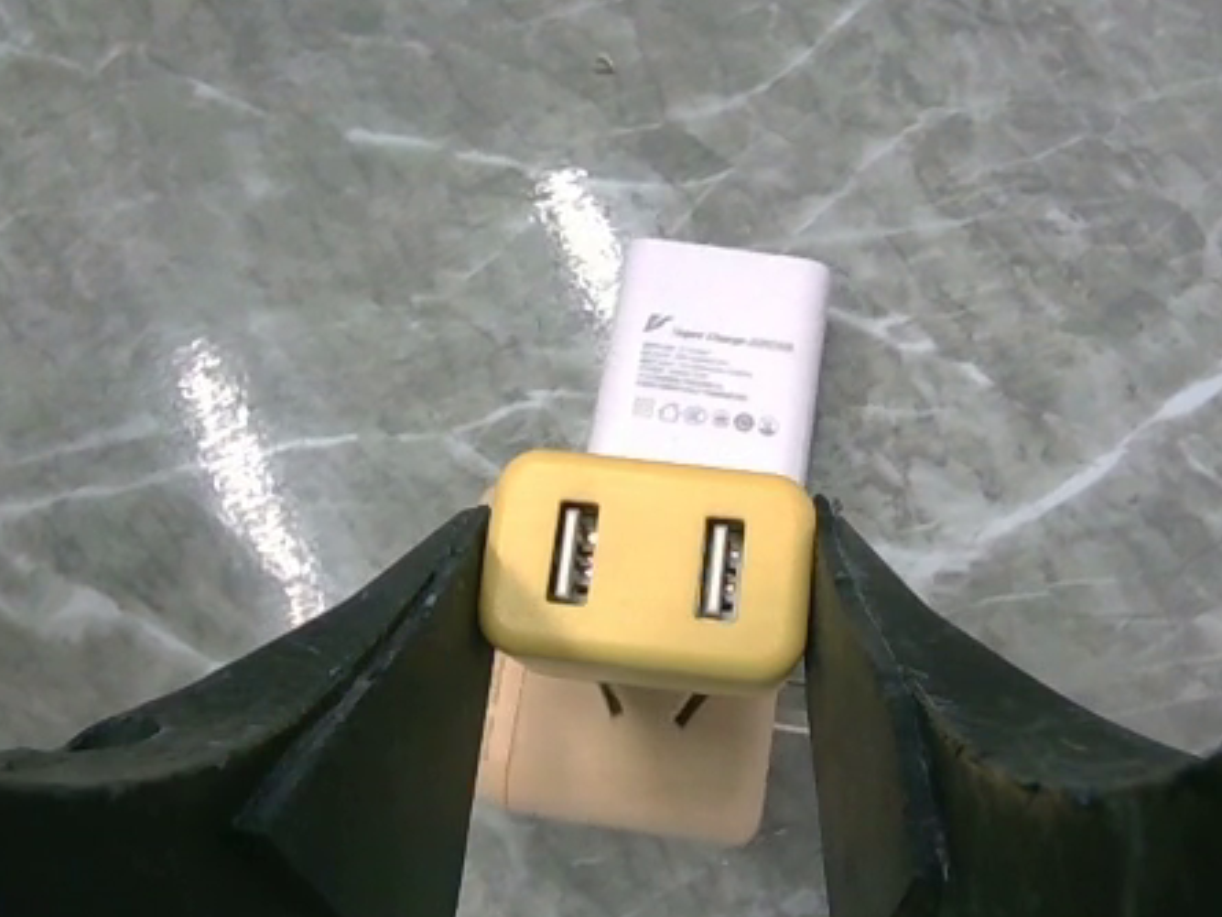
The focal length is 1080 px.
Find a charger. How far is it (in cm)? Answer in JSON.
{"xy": [654, 750], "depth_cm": 17.7}
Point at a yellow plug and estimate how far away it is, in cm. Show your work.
Pixel: (630, 572)
Edge pixels: (635, 683), (660, 465)
Span in pixels = √((660 - 635)² + (683 - 465)²) = 219 px
Real span ≈ 2.6 cm
Depth = focal length × real span / span in pixels = 1080 × 2.6 / 219 = 12.8 cm
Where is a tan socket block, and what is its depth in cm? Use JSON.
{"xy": [564, 759], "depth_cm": 17.7}
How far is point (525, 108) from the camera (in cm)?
27.2
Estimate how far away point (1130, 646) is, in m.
0.236
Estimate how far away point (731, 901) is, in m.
0.228
